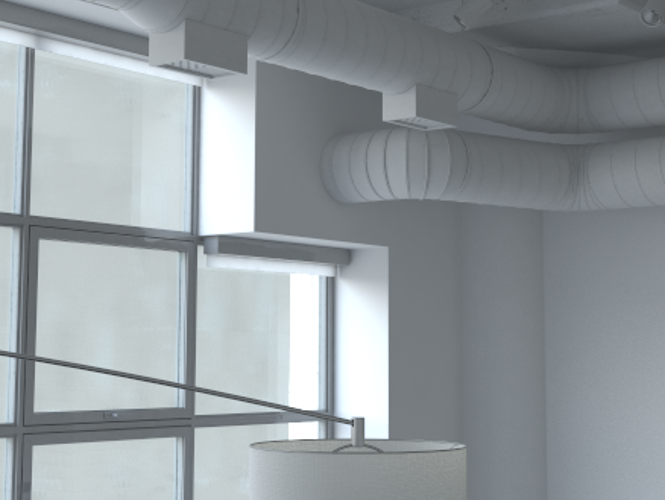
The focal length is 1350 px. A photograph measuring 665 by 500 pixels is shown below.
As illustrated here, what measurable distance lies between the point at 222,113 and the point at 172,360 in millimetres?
21402

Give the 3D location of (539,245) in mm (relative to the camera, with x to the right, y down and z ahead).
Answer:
(1043, -24, 6768)

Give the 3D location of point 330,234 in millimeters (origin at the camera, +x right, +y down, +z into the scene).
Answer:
(-10, -68, 5949)

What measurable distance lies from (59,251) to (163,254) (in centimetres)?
230

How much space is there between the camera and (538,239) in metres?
6.76

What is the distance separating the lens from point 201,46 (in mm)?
4370

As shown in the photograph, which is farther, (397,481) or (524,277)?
(524,277)

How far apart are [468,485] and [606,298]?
1.14 metres

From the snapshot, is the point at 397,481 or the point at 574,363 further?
the point at 574,363

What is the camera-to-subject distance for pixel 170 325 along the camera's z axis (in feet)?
86.2

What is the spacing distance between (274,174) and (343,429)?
4.58ft

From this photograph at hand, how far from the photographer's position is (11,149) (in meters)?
24.5

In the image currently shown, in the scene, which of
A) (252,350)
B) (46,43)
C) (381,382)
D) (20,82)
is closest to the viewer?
(46,43)

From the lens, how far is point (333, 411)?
643 centimetres

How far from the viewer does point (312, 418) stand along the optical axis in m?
6.30

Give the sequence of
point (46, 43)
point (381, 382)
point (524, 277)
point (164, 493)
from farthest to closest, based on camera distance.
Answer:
point (164, 493) → point (524, 277) → point (381, 382) → point (46, 43)

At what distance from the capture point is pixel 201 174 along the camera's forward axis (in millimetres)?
5775

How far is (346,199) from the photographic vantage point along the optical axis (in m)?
5.94

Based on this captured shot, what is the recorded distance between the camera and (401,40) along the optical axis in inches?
203

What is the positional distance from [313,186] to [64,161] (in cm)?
2059

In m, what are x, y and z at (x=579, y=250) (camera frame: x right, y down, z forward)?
(1.22, 0.00, 6.65)

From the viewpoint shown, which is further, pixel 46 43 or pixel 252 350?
pixel 252 350

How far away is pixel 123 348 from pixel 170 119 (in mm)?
4714
